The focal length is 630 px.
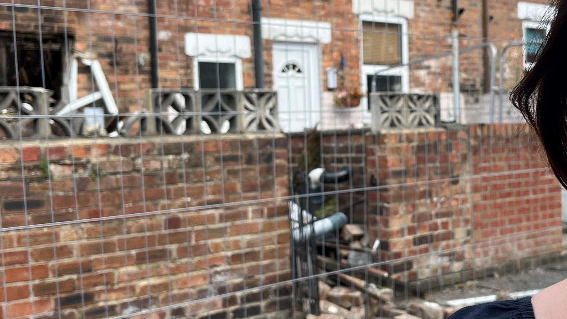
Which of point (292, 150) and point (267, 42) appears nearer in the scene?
point (292, 150)

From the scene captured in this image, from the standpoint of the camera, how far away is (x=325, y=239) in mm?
4841

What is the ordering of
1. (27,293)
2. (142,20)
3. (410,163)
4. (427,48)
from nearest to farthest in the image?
1. (27,293)
2. (410,163)
3. (142,20)
4. (427,48)

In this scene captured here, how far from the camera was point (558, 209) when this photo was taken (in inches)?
209

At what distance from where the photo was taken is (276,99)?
4138 mm

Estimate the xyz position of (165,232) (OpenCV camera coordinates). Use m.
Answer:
(-0.69, 0.43, 3.86)

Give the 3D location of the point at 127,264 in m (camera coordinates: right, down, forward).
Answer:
(-0.89, 0.61, 3.85)

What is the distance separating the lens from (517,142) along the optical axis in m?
5.11

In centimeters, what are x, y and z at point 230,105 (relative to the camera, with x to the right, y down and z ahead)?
(-32, -34, 400)

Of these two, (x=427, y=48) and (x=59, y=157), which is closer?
(x=59, y=157)

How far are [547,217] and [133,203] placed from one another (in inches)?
136

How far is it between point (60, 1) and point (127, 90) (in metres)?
1.31

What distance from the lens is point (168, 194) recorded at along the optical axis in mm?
3911

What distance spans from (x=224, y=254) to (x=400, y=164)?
58.7 inches

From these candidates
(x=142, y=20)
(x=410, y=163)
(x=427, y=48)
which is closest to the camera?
(x=410, y=163)

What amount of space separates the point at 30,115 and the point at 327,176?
2529 mm

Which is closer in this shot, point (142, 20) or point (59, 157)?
point (59, 157)

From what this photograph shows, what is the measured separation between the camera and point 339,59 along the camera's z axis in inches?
354

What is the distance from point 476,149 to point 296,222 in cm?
163

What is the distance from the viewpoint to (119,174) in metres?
3.80

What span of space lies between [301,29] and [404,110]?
1830mm

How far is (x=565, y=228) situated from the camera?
6.39 metres

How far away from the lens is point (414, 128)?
15.7ft
